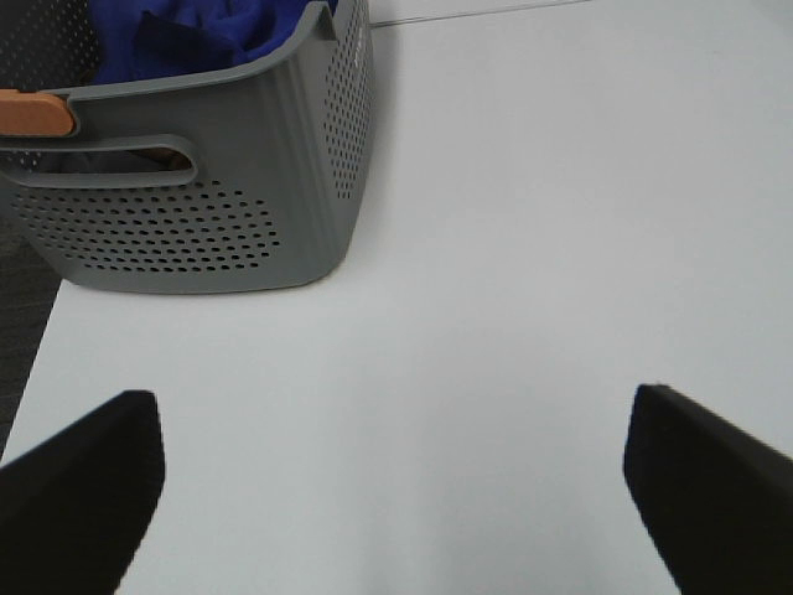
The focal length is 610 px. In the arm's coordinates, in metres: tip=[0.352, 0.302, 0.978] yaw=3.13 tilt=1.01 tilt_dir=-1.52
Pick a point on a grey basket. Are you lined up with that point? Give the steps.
Grey basket: at (224, 186)
Spot straight below the gripper: below the image
Gap right in the image ≈ -0.115 m
Gap up in the image ≈ 0.217 m
Image right, in the arm's axes = (cos(yaw), sin(yaw)) = (cos(3.13), sin(3.13)) = (-1.000, 0.012)
Image up, in the arm's axes = (-sin(yaw), cos(yaw)) = (-0.012, -1.000)
Move = gap right × image right + gap up × image up = -0.115 × (-1.000, 0.012) + 0.217 × (-0.012, -1.000) = (0.112, -0.218) m
New position = tip + move = (0.352, 0.302) + (0.112, -0.218) = (0.464, 0.084) m
Distance to move = √(0.112² + (-0.218)²) = 0.245 m
Lined up (within 0.02 m)? 0.245 ≥ 0.02, so no
